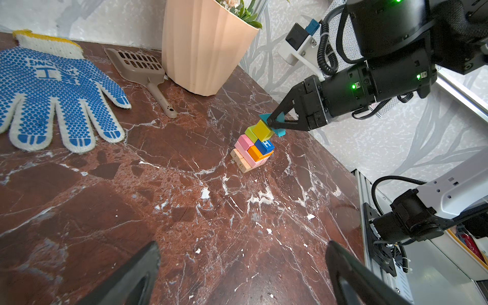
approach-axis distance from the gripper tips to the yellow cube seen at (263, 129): 24.7 cm.
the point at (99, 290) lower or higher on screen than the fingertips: Lower.
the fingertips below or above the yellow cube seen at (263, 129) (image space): Below.
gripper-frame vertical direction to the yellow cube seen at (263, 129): Down.
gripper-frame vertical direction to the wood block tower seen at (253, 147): Down.
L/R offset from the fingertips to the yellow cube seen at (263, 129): 4.3 cm right.
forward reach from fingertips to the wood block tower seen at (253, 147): 24.5 cm.
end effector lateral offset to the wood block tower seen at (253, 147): 2.5 cm right.
